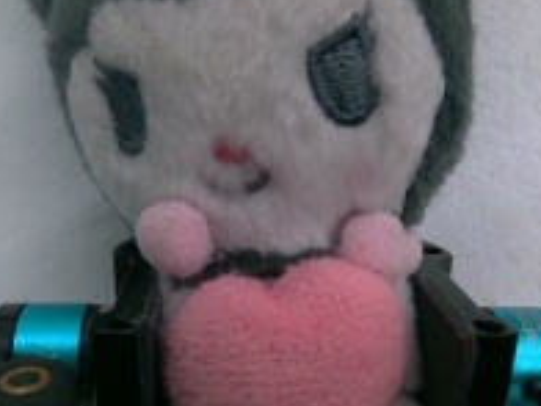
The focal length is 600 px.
> What is the depth value of pixel <467, 53>?
around 7.9 cm
> At which pixel can you see the plush toy, and how far away, in cm?
<274, 197>, 6.5 cm
> What's the range from the camera to pixel <255, 288>?
around 6.4 cm
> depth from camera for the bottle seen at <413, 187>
I'd need a view that shows the bottle, and this one doesn't.
